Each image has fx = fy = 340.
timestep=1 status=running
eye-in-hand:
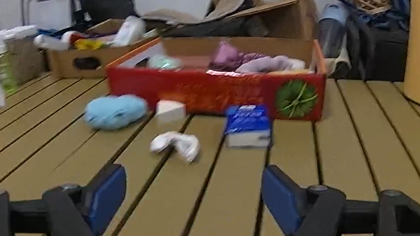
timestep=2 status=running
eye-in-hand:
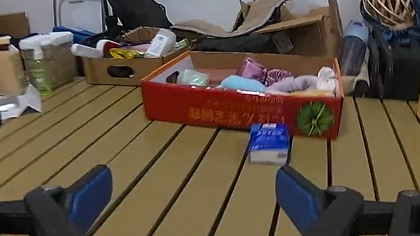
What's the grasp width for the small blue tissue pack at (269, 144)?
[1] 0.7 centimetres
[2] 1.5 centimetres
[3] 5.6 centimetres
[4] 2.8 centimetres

3

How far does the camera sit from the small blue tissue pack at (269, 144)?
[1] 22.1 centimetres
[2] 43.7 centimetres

2

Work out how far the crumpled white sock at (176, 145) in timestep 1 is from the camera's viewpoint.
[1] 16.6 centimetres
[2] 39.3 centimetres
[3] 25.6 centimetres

2

